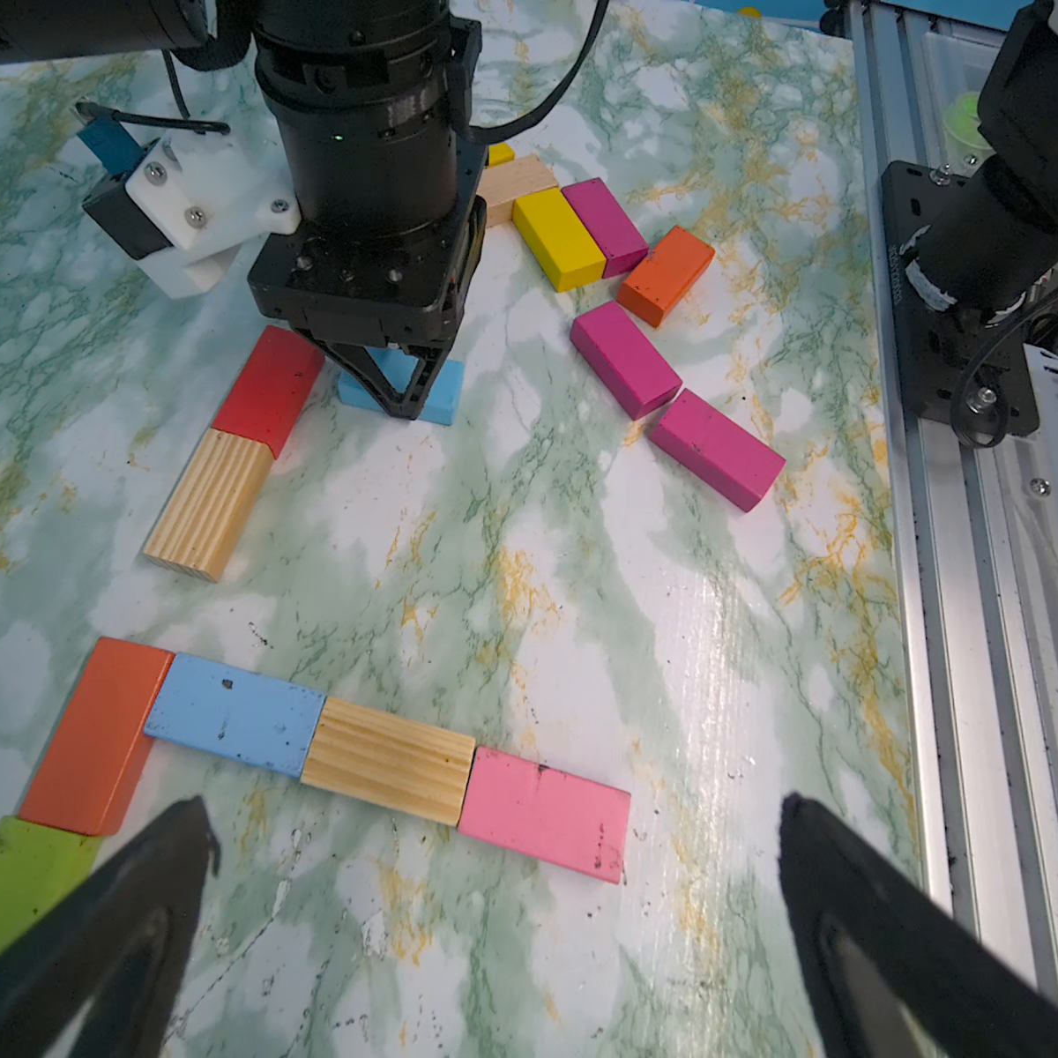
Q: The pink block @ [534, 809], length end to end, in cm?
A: 5.9 centimetres or so.
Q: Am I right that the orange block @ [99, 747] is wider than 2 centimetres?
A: Yes
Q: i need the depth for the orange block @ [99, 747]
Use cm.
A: That's 21.2 centimetres.
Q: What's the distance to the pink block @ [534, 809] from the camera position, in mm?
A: About 216 millimetres.
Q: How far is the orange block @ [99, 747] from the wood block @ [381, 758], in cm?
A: About 10.1 centimetres apart.
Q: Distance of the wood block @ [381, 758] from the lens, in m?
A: About 0.219 metres.
